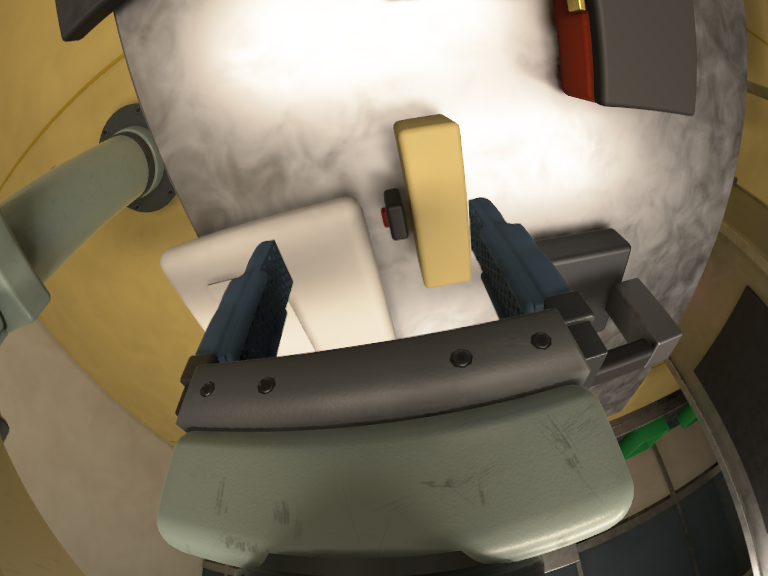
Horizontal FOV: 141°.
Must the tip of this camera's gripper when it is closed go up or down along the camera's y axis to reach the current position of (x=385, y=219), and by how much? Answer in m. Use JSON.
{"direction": "up", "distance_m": 0.039}

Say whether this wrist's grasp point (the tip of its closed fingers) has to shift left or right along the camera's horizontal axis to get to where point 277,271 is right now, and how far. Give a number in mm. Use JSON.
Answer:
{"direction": "left", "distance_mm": 46}

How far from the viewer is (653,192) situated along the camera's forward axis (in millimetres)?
303

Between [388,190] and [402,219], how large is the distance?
41mm

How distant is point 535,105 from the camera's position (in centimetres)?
24.9

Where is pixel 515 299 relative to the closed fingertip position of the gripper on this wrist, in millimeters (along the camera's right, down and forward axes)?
(48, 26, -54)

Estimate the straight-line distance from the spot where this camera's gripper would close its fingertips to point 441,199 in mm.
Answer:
125

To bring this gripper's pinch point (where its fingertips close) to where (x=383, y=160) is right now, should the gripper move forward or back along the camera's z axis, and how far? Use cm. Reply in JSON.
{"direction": "forward", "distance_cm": 13.5}

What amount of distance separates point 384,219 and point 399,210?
0.074ft

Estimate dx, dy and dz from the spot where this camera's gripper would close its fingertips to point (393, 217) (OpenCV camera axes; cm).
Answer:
(1.3, -3.8, 11.2)

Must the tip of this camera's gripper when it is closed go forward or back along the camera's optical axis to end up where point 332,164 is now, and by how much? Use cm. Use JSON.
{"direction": "forward", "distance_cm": 13.4}

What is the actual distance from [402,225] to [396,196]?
0.028 m

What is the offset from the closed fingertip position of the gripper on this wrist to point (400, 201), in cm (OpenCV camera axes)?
(1.9, -5.2, 11.0)

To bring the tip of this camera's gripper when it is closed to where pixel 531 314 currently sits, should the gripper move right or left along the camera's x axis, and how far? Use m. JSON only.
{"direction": "right", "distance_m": 0.038}

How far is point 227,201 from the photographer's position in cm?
30.1

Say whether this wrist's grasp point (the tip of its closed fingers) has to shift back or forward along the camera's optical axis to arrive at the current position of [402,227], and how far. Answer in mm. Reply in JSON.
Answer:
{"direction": "forward", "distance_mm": 118}

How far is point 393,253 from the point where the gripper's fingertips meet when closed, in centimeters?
20.4

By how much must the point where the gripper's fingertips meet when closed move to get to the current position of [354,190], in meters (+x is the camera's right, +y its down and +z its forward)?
(-0.025, -0.076, 0.153)

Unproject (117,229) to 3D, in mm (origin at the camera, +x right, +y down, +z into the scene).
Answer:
(-1313, -288, 1129)

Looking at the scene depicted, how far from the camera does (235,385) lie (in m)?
0.066
